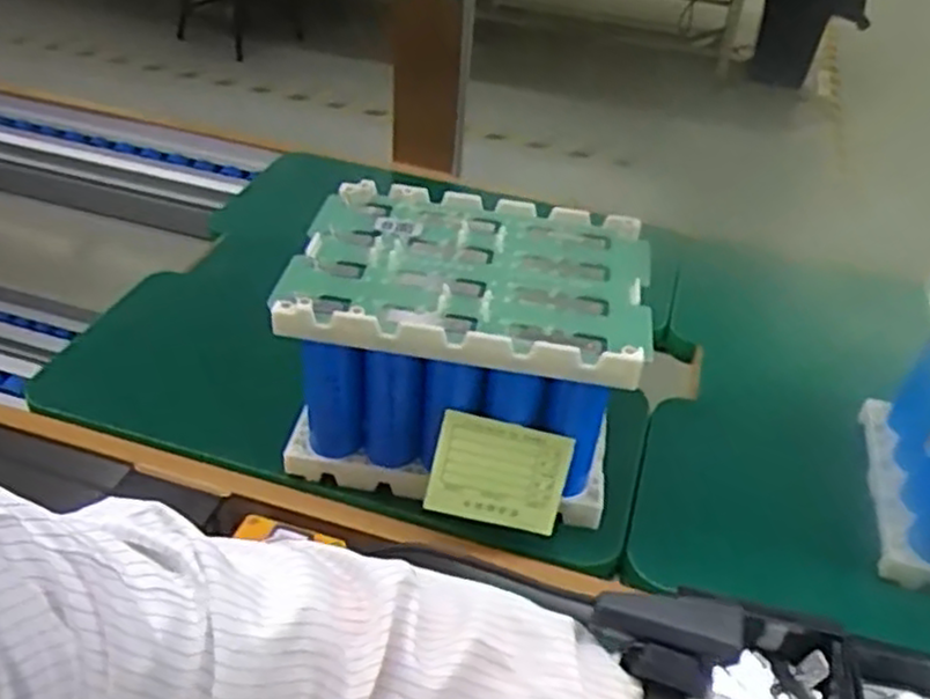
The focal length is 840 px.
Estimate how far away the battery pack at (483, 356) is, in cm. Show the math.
Edges: (271, 327), (653, 327)
Real span ≈ 28.5 cm
Apparent span = 653 − 271 = 382 px
Depth = focal length × real span / apparent span = 840 × 28.5 / 382 = 62.7 cm
